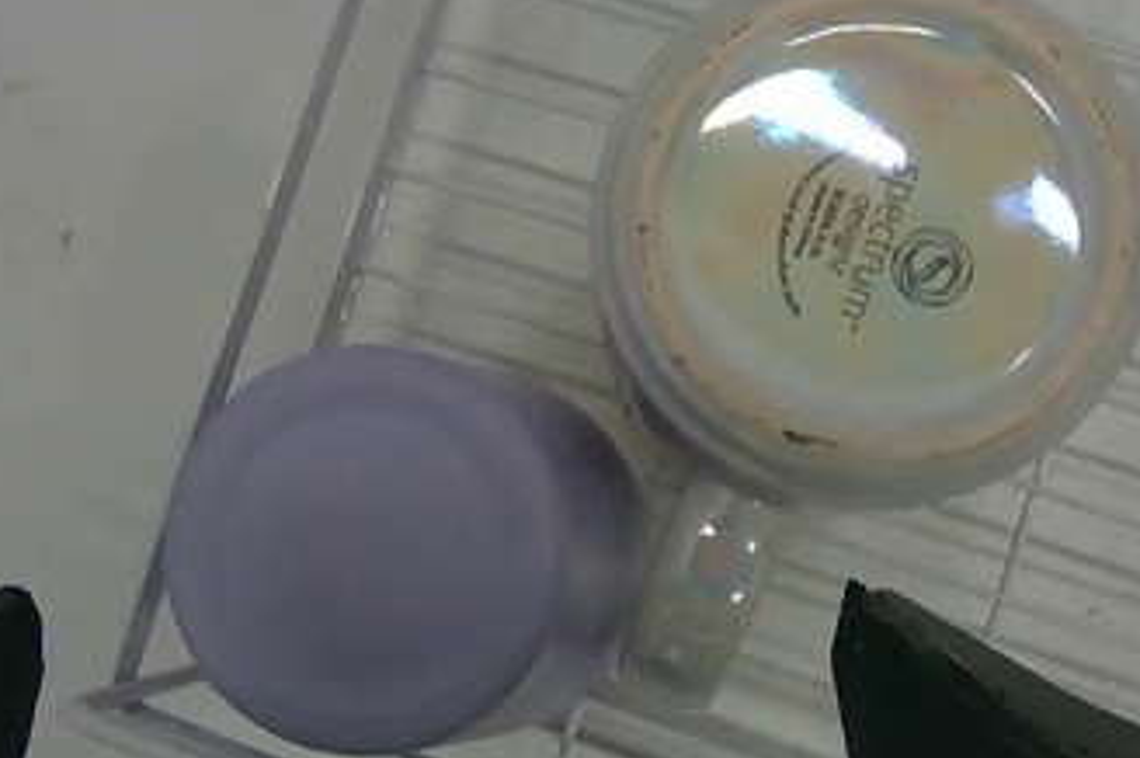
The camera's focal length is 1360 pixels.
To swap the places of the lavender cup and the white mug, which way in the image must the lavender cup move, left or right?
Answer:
right
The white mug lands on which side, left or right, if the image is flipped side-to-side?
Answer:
left
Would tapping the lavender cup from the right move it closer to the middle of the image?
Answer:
no
